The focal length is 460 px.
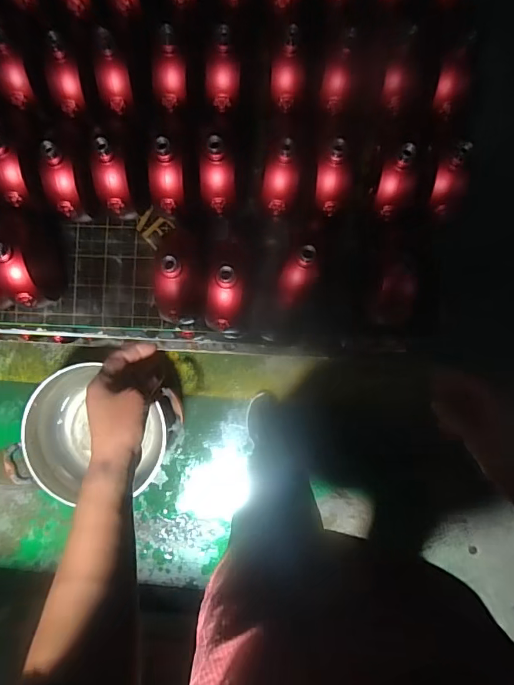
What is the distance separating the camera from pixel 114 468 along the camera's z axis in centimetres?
40.0

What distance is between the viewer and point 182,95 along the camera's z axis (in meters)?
0.708

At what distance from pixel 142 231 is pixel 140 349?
384 millimetres

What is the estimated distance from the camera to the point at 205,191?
27.46 inches

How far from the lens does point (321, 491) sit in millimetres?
1204

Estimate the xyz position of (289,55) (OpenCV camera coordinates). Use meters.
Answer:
(0.043, -0.401, 0.681)

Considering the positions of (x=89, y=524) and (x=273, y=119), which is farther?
(x=273, y=119)

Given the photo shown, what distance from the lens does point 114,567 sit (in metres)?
0.369

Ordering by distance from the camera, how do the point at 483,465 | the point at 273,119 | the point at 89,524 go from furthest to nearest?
the point at 273,119
the point at 483,465
the point at 89,524

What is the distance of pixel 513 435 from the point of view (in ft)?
4.588

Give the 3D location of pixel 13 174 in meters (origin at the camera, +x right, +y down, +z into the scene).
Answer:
(-0.363, -0.249, 0.693)

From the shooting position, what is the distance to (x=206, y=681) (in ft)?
1.408

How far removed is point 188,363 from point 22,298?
0.585 meters

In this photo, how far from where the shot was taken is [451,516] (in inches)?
47.56

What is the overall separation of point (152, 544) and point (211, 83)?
41.76 inches

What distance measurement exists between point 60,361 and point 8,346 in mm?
144

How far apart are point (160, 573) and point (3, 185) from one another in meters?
0.989

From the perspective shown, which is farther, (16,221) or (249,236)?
(249,236)

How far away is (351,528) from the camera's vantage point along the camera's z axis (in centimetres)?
118.7

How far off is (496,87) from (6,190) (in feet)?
3.791

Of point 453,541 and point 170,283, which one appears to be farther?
point 453,541

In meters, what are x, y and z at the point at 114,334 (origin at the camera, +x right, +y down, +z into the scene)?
(-0.304, -0.016, 0.972)

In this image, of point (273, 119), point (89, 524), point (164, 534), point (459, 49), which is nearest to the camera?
point (89, 524)
